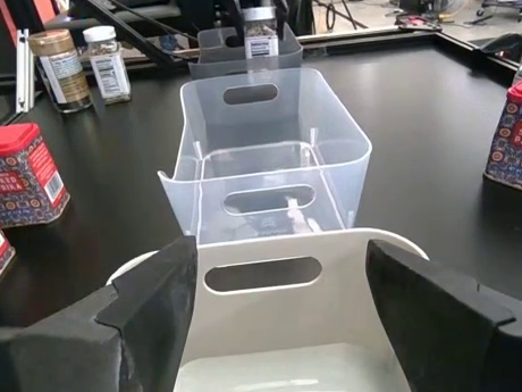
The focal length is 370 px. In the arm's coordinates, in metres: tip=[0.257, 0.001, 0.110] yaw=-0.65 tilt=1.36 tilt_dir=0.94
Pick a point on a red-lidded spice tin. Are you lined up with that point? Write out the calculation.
Red-lidded spice tin: pixel (1, 153)
Spot straight below the gripper: below the picture
Offset right in the picture ≈ -0.223 m
Offset up in the picture ≈ 0.186 m
Picture right, in the arm's axes = (cos(yaw), sin(yaw)) = (cos(-0.65), sin(-0.65)) = (0.796, -0.605)
Picture up, in the arm's axes = (-sin(yaw), cos(yaw)) = (0.605, 0.796)
Move = offset right × picture right + offset up × picture up = -0.223 × (0.796, -0.605) + 0.186 × (0.605, 0.796) = (-0.065, 0.283) m
Goal = tip + move = (0.257, 0.001) + (-0.065, 0.283) = (0.192, 0.284) m
Length of the move = √((-0.065)² + 0.283²) = 0.290 m
Lined up (within 0.02 m)? 0.290 ≥ 0.02, so no
